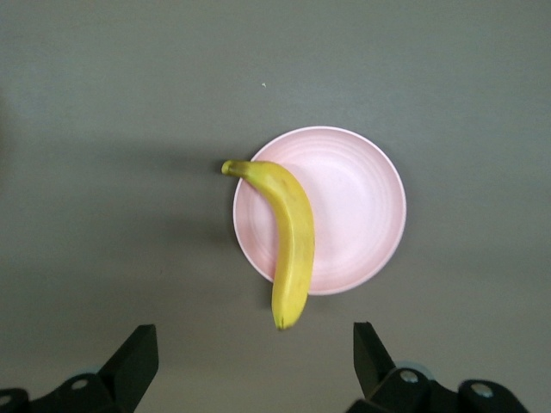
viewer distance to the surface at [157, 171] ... 40 centimetres
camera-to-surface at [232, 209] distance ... 41 centimetres
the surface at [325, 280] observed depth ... 41 centimetres
